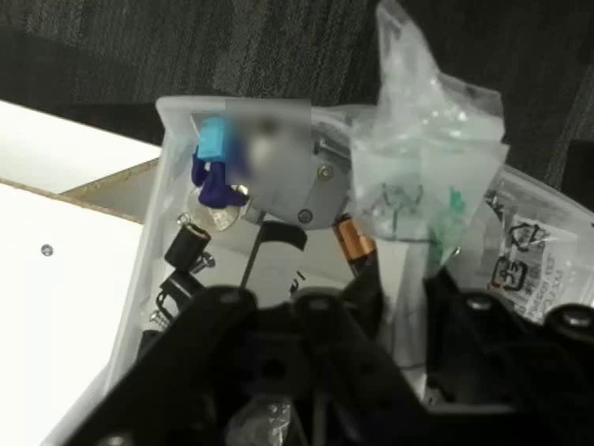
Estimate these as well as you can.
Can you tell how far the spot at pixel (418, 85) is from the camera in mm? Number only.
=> 144
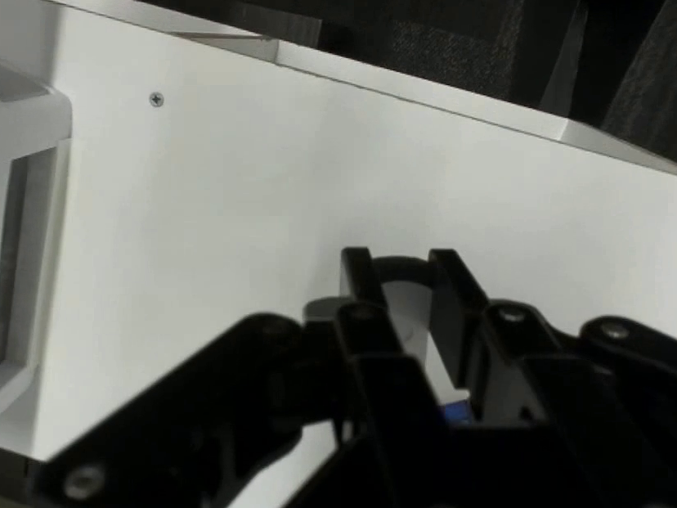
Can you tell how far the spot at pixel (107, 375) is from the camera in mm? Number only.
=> 371
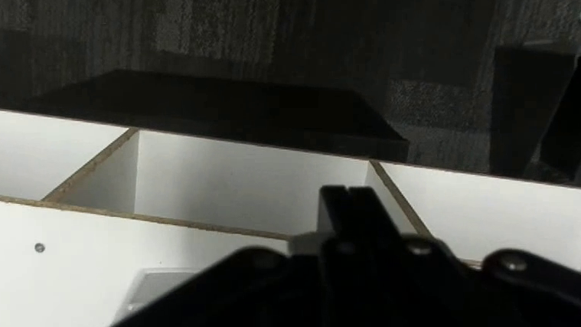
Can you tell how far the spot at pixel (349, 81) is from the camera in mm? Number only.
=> 1196
